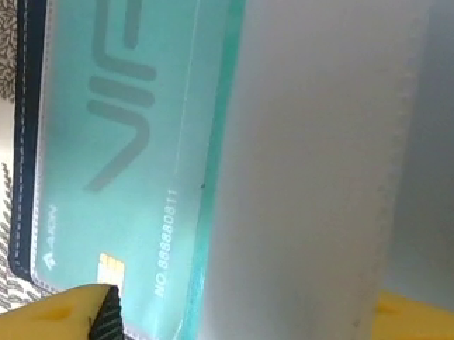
Prompt: To set a block down between the teal card at (127,155) and the frosted sleeve leaf at (331,183) in the image, which side of the frosted sleeve leaf at (331,183) should it go on, right or left?
A. left
B. right
Response: A

Prompt: If the frosted sleeve leaf at (331,183) and the teal card at (127,155) are sorted by x with reverse=True, which ends up last, the frosted sleeve leaf at (331,183) or the teal card at (127,155)?
A. the frosted sleeve leaf
B. the teal card
Response: B

Prompt: Does reaching the frosted sleeve leaf at (331,183) with the camera take a longer move than reaching the teal card at (127,155)?
A. yes
B. no
Response: B

